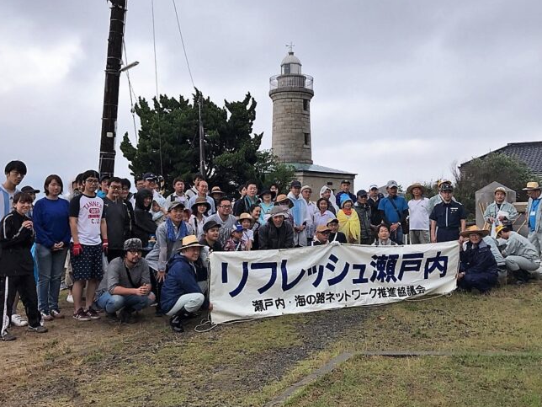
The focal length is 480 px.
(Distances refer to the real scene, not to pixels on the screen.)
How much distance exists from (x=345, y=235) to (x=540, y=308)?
2.88 metres

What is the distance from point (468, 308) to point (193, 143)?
20.7 metres

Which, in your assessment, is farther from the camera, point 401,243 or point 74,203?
point 401,243

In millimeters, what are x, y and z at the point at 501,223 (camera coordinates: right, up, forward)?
(4037, -354, 8388)

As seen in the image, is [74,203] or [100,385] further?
[74,203]

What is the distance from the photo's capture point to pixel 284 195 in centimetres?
733

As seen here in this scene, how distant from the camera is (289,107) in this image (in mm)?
38814

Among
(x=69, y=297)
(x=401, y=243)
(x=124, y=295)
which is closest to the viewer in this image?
(x=124, y=295)

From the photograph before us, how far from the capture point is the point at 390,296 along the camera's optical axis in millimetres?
6878

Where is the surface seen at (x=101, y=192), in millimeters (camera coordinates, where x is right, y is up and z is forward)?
(-2398, 156, 6803)

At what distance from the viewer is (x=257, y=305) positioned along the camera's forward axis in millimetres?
6057

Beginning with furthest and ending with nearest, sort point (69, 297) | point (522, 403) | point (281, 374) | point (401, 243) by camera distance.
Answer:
point (401, 243) → point (69, 297) → point (281, 374) → point (522, 403)

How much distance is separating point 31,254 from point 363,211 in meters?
5.33

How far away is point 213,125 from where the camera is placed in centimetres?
2548

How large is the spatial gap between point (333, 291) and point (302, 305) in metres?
0.51

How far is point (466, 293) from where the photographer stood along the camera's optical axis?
23.7 ft

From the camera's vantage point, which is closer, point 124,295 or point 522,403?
point 522,403

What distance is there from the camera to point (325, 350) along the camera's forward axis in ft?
15.6

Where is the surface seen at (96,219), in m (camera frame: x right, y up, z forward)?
(-2.14, -0.20, 5.90)

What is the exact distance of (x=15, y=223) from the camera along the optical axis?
512 cm

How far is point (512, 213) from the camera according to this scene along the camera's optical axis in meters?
8.68

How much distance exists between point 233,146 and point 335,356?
22.5 metres

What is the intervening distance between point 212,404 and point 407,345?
221cm
